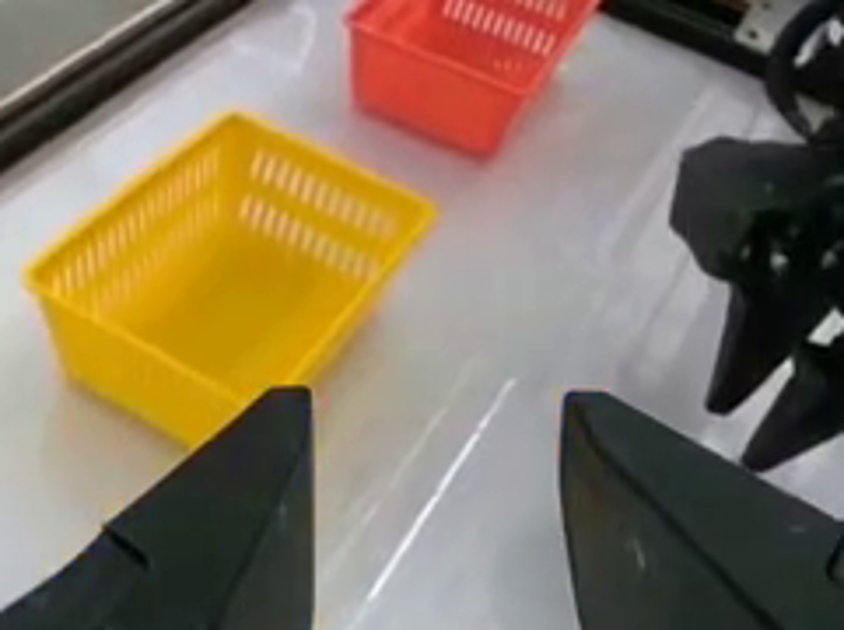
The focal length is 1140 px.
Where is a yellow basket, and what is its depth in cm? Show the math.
Position in the image: (208, 285)
Edges: (88, 386), (363, 170)
Size in the image = sqrt((363 - 88)**2 + (386 - 170)**2) = 350 px
Real size ~ 15.6 cm
Depth = focal length * real size / size in the image = 1140 * 15.6 / 350 = 50.8 cm
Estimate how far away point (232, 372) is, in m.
0.48
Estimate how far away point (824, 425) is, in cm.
43.5
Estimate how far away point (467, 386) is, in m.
0.50
